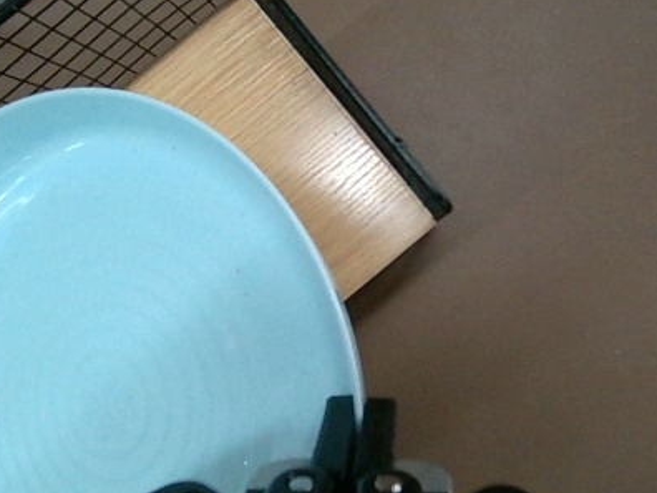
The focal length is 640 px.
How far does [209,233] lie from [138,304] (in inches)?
1.31

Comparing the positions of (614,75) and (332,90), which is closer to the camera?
(332,90)

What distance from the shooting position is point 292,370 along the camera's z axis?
0.18 m

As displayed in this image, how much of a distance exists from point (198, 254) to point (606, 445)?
1.267 ft

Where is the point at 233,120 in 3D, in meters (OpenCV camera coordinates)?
(-0.047, -0.063, 0.323)

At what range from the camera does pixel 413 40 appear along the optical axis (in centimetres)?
46.9

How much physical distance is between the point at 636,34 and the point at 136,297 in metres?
0.41

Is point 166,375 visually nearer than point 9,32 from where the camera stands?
Yes

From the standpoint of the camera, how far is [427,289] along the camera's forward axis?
474 mm

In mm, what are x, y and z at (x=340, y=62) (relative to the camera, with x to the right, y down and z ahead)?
(10, -138, 477)

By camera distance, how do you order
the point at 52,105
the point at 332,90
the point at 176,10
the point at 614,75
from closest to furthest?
the point at 52,105
the point at 332,90
the point at 614,75
the point at 176,10

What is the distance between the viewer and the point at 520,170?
46.1cm

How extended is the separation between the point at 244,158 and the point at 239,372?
0.06 meters

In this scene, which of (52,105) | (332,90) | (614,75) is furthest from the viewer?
(614,75)

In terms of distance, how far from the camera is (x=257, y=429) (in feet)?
0.62

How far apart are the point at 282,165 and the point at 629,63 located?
0.955ft

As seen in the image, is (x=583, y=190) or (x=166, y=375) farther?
(x=583, y=190)

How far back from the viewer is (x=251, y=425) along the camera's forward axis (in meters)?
0.19

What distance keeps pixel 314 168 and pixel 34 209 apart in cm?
14.0

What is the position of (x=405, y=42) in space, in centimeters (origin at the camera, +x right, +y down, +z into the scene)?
(5.8, -15.3, 46.9)

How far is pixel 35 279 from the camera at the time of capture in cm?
21.4

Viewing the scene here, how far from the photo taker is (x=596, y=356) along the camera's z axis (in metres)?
0.46

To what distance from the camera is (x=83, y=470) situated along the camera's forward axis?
21.3cm
